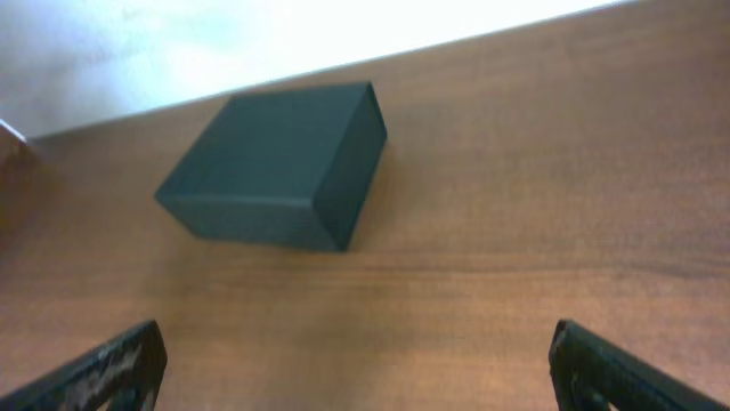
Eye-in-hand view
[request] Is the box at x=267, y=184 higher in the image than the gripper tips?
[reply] Yes
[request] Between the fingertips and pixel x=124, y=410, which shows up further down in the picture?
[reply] Pixel x=124, y=410
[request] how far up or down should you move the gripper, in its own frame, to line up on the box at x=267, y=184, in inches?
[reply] Down: 2.3 in
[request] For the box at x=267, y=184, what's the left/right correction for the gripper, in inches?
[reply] Left: 3.6 in
